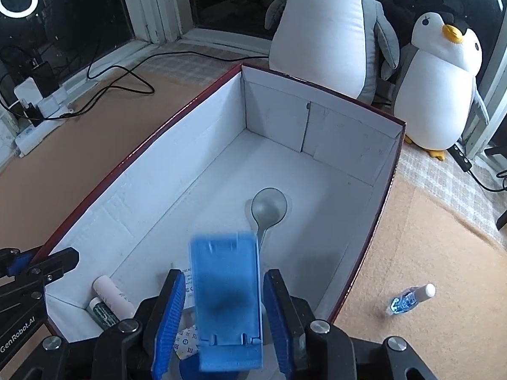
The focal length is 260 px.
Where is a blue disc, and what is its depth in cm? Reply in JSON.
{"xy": [207, 379], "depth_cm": 18.2}
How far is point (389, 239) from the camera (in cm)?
24.3
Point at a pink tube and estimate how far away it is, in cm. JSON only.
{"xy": [114, 294], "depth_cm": 22.2}
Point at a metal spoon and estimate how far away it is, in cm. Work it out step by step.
Location: (267, 207)
Opposite edges: (250, 205), (276, 224)
Apparent span = √((276 − 250)² + (224 − 205)²) = 32 px
Real span ≈ 3.2 cm
Depth = focal length × real span ÷ apparent span = 260 × 3.2 ÷ 32 = 26.0 cm
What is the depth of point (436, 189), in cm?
27.2
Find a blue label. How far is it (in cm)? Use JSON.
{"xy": [409, 298], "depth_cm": 18.0}
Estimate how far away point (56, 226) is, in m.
0.292
